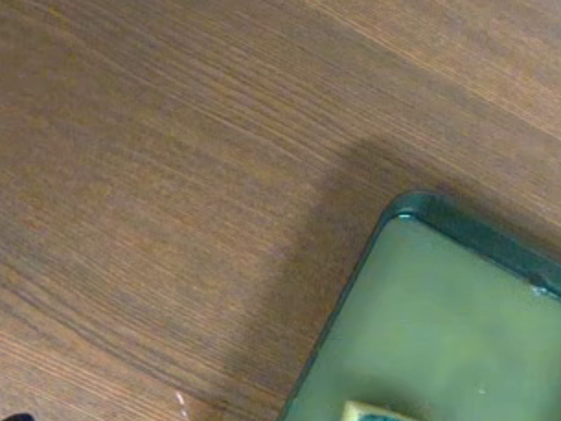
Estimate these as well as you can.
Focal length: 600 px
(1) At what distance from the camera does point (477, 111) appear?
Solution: approx. 0.420 m
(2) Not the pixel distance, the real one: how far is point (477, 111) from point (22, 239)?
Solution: approx. 0.312 m
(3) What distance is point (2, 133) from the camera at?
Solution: approx. 0.393 m
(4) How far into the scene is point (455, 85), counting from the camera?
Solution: approx. 0.424 m
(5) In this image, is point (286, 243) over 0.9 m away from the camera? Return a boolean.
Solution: false
